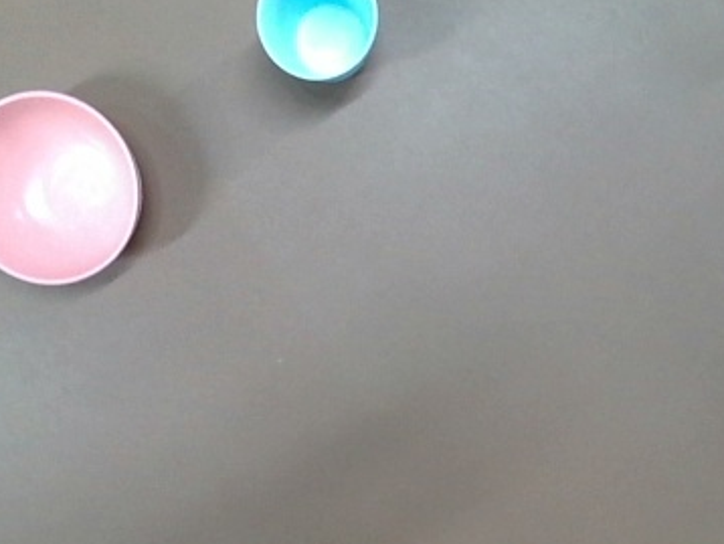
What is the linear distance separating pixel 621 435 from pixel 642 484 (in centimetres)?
4.4

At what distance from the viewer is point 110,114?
2.003ft

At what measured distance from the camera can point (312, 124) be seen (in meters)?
0.599

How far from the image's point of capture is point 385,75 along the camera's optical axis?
23.26 inches

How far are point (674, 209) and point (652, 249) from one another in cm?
3.3

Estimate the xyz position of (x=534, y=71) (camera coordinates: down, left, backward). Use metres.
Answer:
(-0.144, -0.126, -0.581)

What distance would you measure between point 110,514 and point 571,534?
1.257 feet

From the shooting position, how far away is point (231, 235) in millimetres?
612

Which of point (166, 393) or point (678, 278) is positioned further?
point (166, 393)

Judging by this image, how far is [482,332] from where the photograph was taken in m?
0.603

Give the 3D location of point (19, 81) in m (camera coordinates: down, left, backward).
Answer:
(-0.143, 0.259, -0.613)

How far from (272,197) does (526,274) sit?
7.97 inches

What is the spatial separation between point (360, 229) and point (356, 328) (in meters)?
0.077

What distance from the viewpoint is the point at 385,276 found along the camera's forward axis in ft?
1.985

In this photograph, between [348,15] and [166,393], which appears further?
[166,393]

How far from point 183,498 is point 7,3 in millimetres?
404

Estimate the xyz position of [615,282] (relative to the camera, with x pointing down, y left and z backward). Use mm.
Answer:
(8, -193, -591)

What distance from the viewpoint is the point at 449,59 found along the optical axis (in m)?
0.586

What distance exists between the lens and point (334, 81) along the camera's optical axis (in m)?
0.583

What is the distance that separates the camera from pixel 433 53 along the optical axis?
586mm
